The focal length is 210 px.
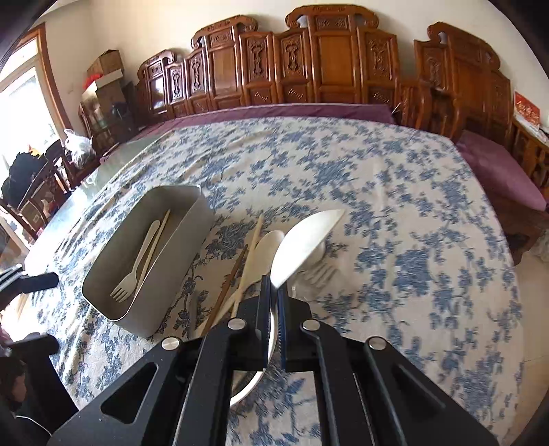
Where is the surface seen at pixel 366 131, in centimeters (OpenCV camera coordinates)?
(23.1, -24.7, 44.2)

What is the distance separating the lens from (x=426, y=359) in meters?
0.133

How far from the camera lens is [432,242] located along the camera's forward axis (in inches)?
8.53

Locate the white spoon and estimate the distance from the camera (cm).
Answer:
[302, 247], 11.7 cm

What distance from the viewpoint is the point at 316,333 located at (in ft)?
0.239

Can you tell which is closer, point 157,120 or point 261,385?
point 261,385

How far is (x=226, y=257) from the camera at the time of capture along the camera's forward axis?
25.6 cm

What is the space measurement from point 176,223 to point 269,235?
168mm

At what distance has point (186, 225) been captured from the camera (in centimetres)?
23.8

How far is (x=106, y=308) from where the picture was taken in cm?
21.2

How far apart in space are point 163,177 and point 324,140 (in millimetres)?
379

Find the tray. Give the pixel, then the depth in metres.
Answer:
(178, 240), 0.228 metres

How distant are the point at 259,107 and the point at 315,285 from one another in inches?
45.79

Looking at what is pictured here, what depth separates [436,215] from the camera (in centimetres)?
24.1

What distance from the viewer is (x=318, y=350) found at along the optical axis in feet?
0.212

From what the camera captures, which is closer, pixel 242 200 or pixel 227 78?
pixel 242 200

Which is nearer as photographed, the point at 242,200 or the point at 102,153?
the point at 242,200

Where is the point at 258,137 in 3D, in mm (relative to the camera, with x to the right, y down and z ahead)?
(-36, -232, 485)

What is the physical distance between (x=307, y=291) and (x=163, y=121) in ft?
6.194

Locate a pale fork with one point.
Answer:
[130, 281]
